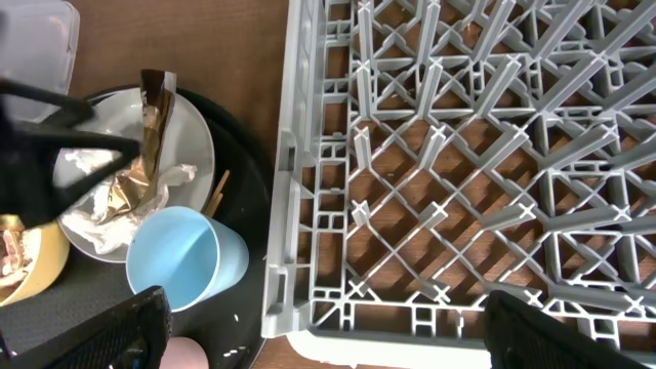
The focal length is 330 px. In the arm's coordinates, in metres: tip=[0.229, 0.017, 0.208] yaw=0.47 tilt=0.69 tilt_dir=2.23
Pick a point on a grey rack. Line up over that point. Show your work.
Grey rack: pixel (461, 154)
Spot straight below the gripper: (361, 279)
Gap right in the picture ≈ 0.096 m
Gap up in the picture ≈ 0.114 m
Picture right, in the arm's axes = (cos(yaw), sin(yaw)) = (cos(0.47), sin(0.47)) = (0.892, 0.453)
Picture up, in the arm's axes = (-sin(yaw), cos(yaw)) = (-0.453, 0.892)
Move = gap right × picture right + gap up × picture up = 0.096 × (0.892, 0.453) + 0.114 × (-0.453, 0.892) = (0.034, 0.145) m
New position = tip + move = (0.229, 0.017) + (0.034, 0.145) = (0.263, 0.162) m
Length of the move = √(0.034² + 0.145²) = 0.149 m
Lined up before the move (within 0.02 m)? 0.149 ≥ 0.02, so no
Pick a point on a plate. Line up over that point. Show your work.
Plate: pixel (195, 154)
Spot straight below the gripper: (361, 279)
Gap right in the picture ≈ -0.172 m
Gap up in the picture ≈ 0.123 m
Picture right, in the arm's axes = (cos(yaw), sin(yaw)) = (cos(0.47), sin(0.47)) = (0.892, 0.453)
Picture up, in the arm's axes = (-sin(yaw), cos(yaw)) = (-0.453, 0.892)
Move = gap right × picture right + gap up × picture up = -0.172 × (0.892, 0.453) + 0.123 × (-0.453, 0.892) = (-0.209, 0.032) m
New position = tip + move = (0.229, 0.017) + (-0.209, 0.032) = (0.020, 0.049) m
Length of the move = √((-0.209)² + 0.032²) = 0.211 m
Lined up before the move (within 0.02 m)? 0.211 ≥ 0.02, so no
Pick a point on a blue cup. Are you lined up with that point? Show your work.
Blue cup: pixel (179, 256)
Spot straight below the gripper: (361, 279)
Gap right in the picture ≈ -0.154 m
Gap up in the picture ≈ 0.017 m
Picture right, in the arm's axes = (cos(yaw), sin(yaw)) = (cos(0.47), sin(0.47)) = (0.892, 0.453)
Picture up, in the arm's axes = (-sin(yaw), cos(yaw)) = (-0.453, 0.892)
Move = gap right × picture right + gap up × picture up = -0.154 × (0.892, 0.453) + 0.017 × (-0.453, 0.892) = (-0.145, -0.055) m
New position = tip + move = (0.229, 0.017) + (-0.145, -0.055) = (0.084, -0.038) m
Length of the move = √((-0.145)² + (-0.055)²) = 0.155 m
Lined up (within 0.02 m)? 0.155 ≥ 0.02, so no
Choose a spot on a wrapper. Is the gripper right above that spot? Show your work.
Wrapper: pixel (152, 133)
Spot straight below the gripper: (361, 279)
Gap right in the picture ≈ -0.193 m
Gap up in the picture ≈ 0.130 m
Picture right, in the arm's axes = (cos(yaw), sin(yaw)) = (cos(0.47), sin(0.47)) = (0.892, 0.453)
Picture up, in the arm's axes = (-sin(yaw), cos(yaw)) = (-0.453, 0.892)
Move = gap right × picture right + gap up × picture up = -0.193 × (0.892, 0.453) + 0.130 × (-0.453, 0.892) = (-0.231, 0.029) m
New position = tip + move = (0.229, 0.017) + (-0.231, 0.029) = (-0.002, 0.046) m
Length of the move = √((-0.231)² + 0.029²) = 0.233 m
Lined up (within 0.02 m)? 0.233 ≥ 0.02, so no
